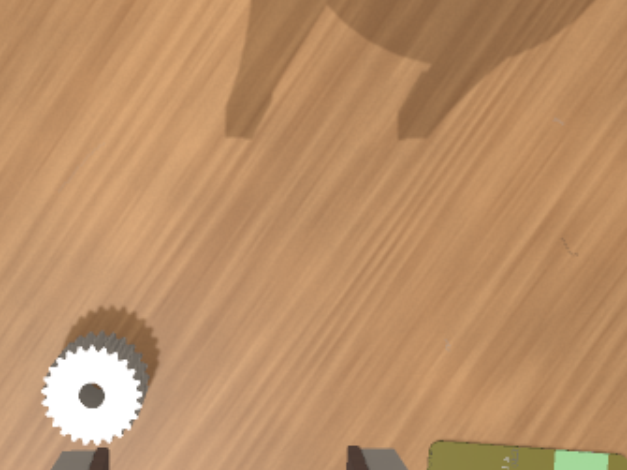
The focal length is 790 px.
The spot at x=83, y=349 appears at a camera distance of 20.2 centimetres.
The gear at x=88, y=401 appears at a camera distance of 20.8 centimetres.
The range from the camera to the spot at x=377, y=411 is 22.6 centimetres.
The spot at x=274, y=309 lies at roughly 22.0 centimetres from the camera.
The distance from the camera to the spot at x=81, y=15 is 20.4 centimetres.
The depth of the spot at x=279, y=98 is 21.1 centimetres.
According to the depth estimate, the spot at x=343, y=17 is 21.0 centimetres from the camera.
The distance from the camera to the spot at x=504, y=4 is 21.3 centimetres.
